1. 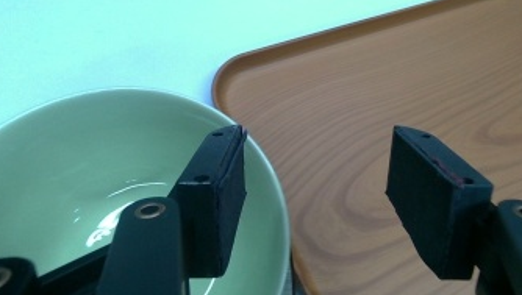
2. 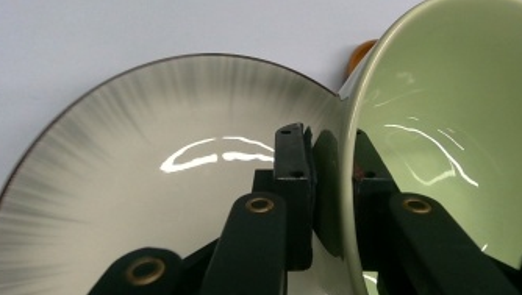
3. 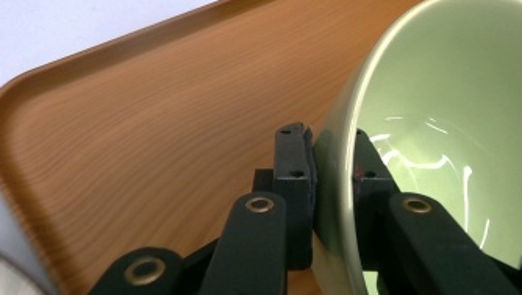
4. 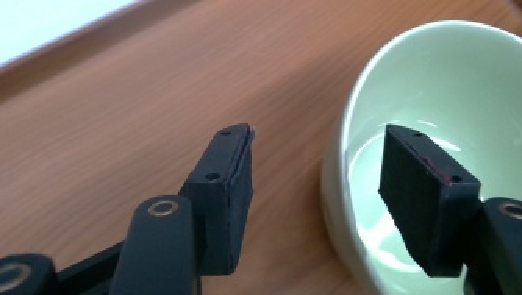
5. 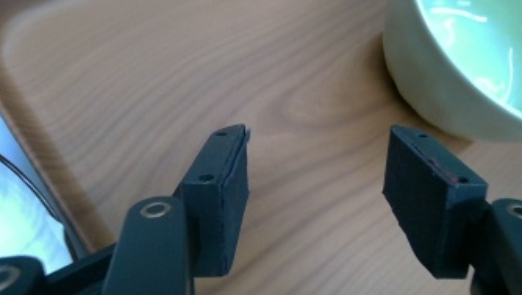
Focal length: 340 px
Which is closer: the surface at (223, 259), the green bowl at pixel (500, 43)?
The surface at (223, 259)

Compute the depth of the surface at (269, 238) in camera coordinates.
Approx. 16 centimetres

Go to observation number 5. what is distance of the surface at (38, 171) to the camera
Approx. 14 centimetres

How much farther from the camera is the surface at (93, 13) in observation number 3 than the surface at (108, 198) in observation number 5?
4 centimetres

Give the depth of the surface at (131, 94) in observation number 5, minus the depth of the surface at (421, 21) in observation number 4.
-4 centimetres

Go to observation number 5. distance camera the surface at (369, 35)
Approx. 20 centimetres

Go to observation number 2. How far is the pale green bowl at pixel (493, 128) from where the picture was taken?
Approx. 16 centimetres

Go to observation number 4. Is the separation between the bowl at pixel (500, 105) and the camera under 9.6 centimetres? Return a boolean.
False

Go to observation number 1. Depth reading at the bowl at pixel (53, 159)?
Approx. 15 centimetres

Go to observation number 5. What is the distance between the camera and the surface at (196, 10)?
Approx. 18 centimetres

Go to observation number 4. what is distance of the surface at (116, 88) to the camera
Approx. 15 centimetres

